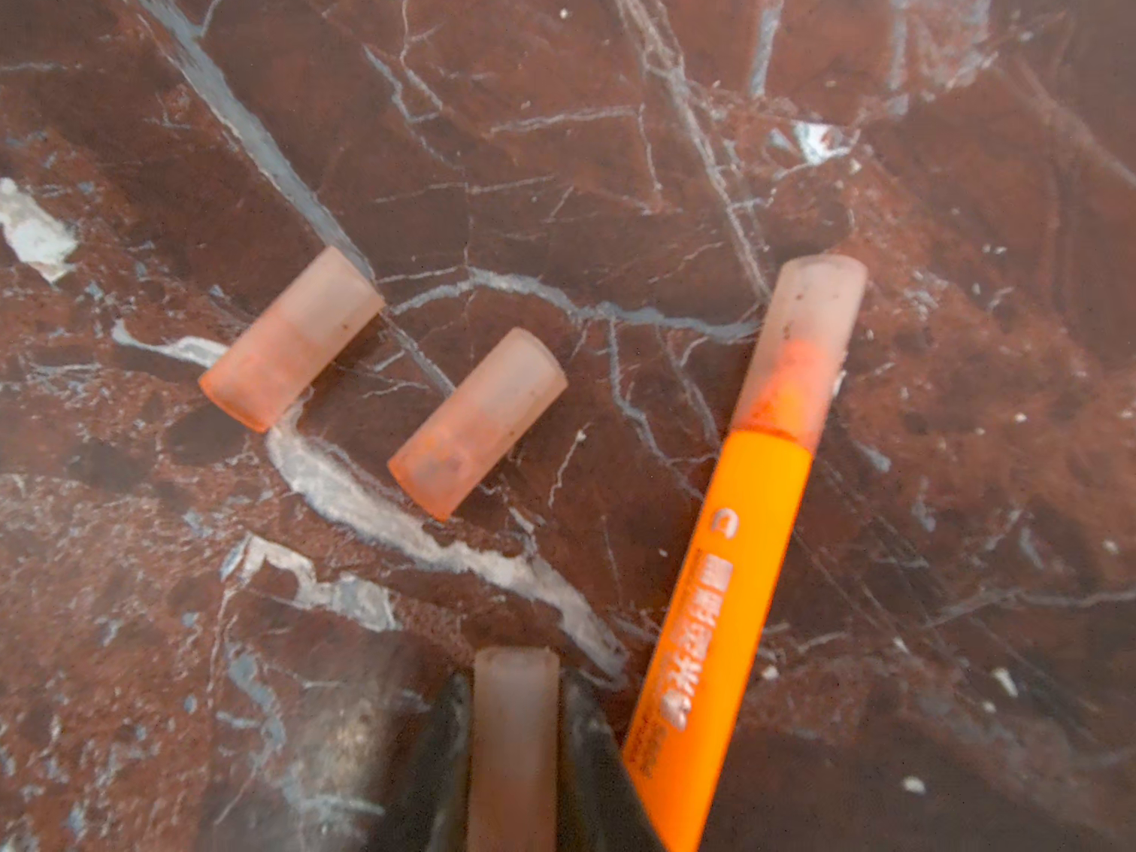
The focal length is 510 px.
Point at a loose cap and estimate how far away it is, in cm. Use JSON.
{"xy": [291, 339], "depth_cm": 9.7}
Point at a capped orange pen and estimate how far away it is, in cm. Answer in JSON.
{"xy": [742, 574], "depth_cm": 8.8}
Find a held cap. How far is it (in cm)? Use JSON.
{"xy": [514, 707], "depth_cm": 9.0}
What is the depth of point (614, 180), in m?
0.116
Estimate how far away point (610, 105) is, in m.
0.119
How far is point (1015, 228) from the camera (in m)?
0.111
